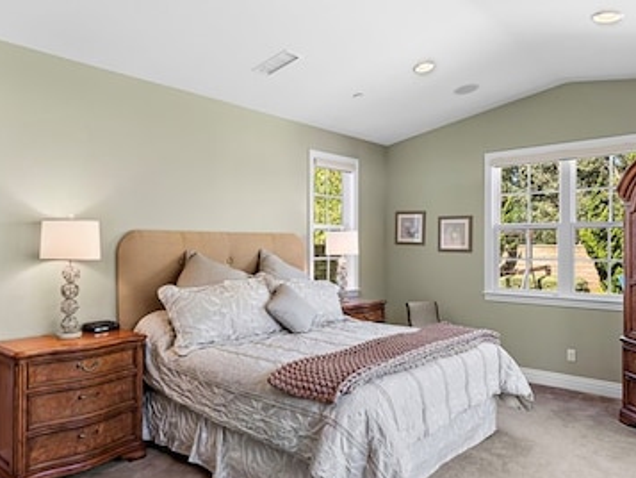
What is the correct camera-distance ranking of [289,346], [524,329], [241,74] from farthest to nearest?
[524,329]
[241,74]
[289,346]

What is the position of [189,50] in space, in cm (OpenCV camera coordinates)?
(-87, -126, 348)

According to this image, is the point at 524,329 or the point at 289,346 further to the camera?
the point at 524,329

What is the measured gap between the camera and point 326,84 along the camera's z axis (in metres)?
4.34

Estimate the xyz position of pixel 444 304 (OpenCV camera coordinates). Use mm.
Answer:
(1398, 728, 5715)

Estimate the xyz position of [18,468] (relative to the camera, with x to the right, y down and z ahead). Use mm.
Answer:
(-1568, 1200, 2629)

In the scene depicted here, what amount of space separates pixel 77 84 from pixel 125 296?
146 cm

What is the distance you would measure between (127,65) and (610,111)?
4.06 m

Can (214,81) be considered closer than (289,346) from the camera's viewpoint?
No

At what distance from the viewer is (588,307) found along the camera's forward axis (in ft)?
15.7

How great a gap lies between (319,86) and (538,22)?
1.70 metres

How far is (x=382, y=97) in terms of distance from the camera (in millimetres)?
4796

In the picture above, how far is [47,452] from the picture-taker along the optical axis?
274 centimetres

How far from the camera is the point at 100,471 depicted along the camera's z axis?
2.98 meters

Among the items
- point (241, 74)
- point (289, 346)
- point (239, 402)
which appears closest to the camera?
point (239, 402)

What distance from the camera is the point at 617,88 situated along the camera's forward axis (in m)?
4.63

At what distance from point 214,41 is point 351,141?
103 inches

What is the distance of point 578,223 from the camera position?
16.1 ft

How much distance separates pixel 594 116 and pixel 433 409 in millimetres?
3395

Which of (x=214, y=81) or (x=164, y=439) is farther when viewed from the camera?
(x=214, y=81)

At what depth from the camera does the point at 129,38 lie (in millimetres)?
3223

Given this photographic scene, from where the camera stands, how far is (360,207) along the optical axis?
19.3 feet

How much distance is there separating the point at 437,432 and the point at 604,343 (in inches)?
101
